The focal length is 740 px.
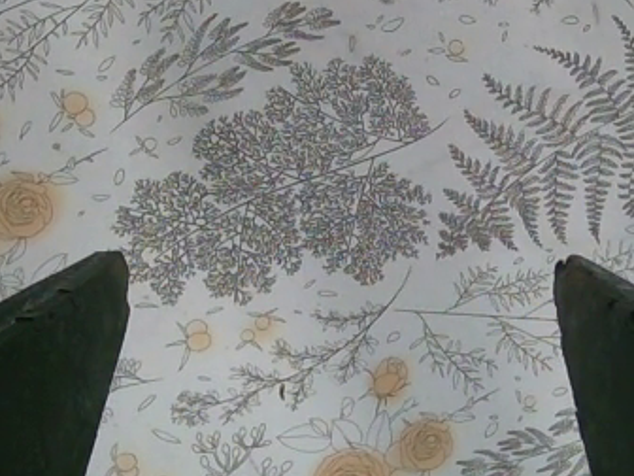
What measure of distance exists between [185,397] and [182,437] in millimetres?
19

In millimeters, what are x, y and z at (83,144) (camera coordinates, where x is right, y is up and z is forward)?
(-103, 42, 328)

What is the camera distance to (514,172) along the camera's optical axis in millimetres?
353

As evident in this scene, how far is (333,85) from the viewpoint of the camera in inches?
13.23

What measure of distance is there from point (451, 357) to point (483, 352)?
1.6cm

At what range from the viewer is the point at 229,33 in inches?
12.86

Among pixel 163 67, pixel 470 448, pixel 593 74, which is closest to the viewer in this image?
pixel 163 67

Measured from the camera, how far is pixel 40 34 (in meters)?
0.318

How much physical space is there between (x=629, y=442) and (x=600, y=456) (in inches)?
0.56

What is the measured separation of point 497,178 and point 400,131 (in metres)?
0.053

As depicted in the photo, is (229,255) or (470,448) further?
(470,448)

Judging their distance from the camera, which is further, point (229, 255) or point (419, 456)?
point (419, 456)

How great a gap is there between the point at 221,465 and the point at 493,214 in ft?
0.578

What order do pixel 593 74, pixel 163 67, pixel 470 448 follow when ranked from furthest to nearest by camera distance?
pixel 470 448 → pixel 593 74 → pixel 163 67

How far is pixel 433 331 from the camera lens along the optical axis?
361mm

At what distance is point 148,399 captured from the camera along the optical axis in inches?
13.80

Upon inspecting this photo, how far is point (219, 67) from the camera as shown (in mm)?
329

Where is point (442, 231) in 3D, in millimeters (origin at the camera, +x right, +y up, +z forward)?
(61, 4, 353)

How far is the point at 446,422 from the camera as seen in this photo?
36.9cm

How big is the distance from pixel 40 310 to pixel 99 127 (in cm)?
23.3

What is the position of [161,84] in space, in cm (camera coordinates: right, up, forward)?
(-6.9, 6.9, 32.7)

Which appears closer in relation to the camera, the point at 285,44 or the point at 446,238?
the point at 285,44

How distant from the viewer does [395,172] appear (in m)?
0.346
